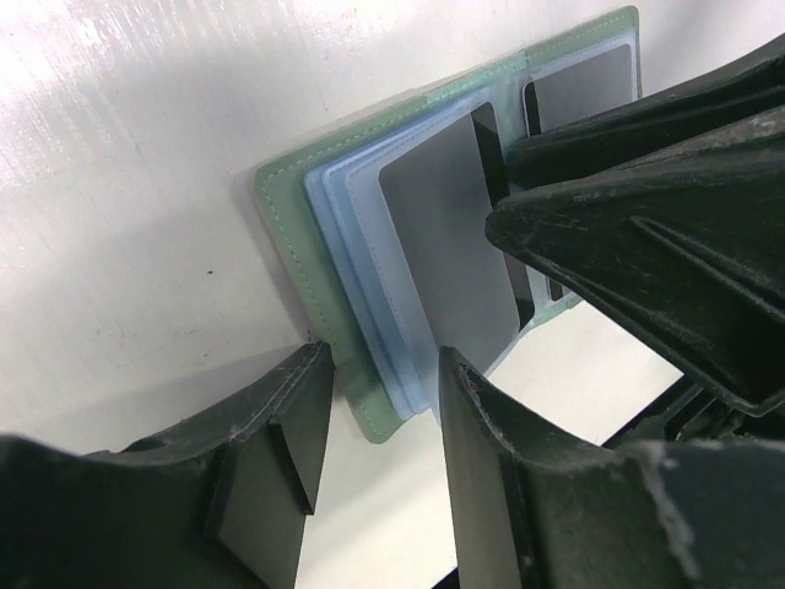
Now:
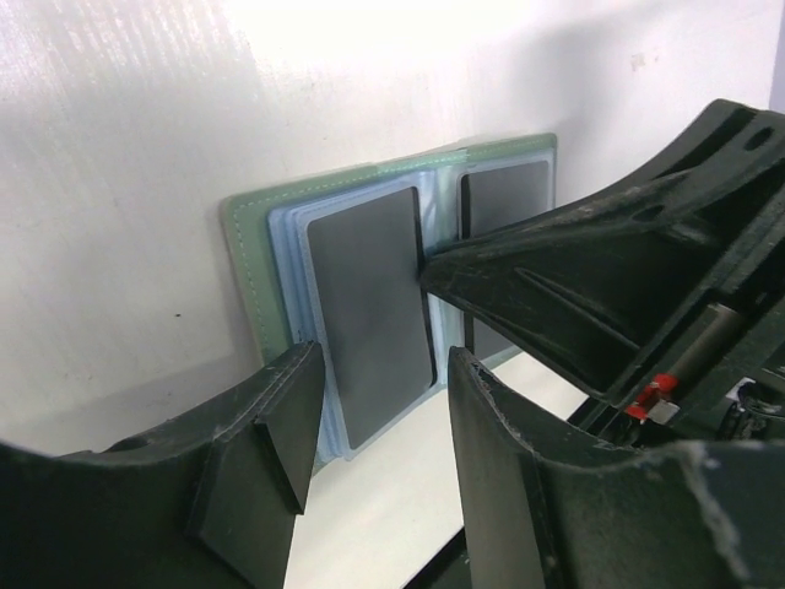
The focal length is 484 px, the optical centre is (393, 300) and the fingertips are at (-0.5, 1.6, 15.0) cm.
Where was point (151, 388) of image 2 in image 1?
[187, 347]
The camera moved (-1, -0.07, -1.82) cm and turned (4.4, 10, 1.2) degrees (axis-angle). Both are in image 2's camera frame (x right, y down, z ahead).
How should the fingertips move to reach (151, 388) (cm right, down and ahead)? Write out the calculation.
Match in image 1: (187, 347)
Lens distortion: small
Corrected for the turn = (187, 347) rotated by (-4.4, -10, -1.2) degrees = (76, 397)
Parallax in x = 76 - 151 = -75 px
Pixels from centre = 76 - 393 = -317 px
Depth = (focal length * move right - pixels from centre * move ahead) / parallax = (484 * (-1) - (-317) * (-1.82)) / (-75) = (-484 - 576.94) / (-75) = -1060.94 / (-75) = 14.1 cm
Right of the camera = (x - centre x) * depth / focal length = (151 - 393) * 14.1 / 484 = -7.0 cm
Down from the camera = (y - centre y) * depth / focal length = (388 - 300) * 14.1 / 484 = 2.6 cm
Offset = (right, down, depth) - fingertips = (-7.0, 2.6, 14.1) - (-0.5, 1.6, 15.0) = (-6.5, 1.0, -0.9) cm
Is that point where the fingertips would close? no
